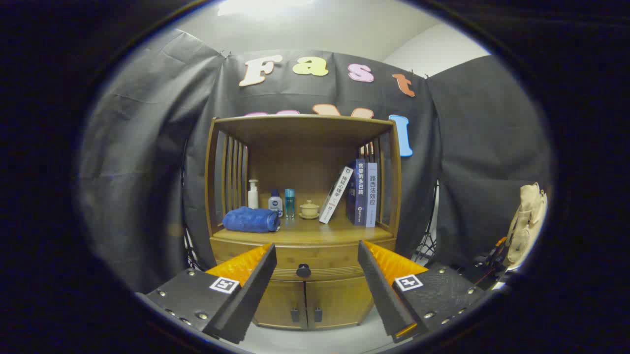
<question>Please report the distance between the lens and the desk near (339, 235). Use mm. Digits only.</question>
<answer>448</answer>
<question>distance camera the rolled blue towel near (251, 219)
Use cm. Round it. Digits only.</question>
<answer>43</answer>
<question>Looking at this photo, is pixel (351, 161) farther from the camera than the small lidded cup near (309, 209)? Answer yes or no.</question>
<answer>Yes</answer>
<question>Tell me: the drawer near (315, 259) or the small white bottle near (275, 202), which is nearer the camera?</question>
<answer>drawer</answer>
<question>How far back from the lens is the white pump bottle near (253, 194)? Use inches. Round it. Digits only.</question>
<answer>24</answer>
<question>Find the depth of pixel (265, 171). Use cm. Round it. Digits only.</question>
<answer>70</answer>
